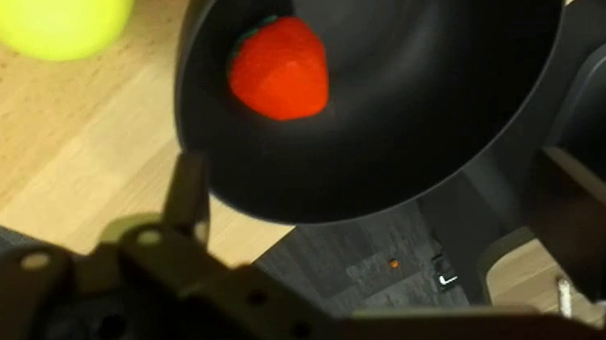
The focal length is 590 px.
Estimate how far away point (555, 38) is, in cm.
27.0
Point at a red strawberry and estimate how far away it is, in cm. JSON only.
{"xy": [284, 70], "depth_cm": 25.4}
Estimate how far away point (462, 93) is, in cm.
30.7
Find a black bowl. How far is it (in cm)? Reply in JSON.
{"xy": [407, 89], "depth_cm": 32.2}
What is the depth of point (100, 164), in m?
0.315
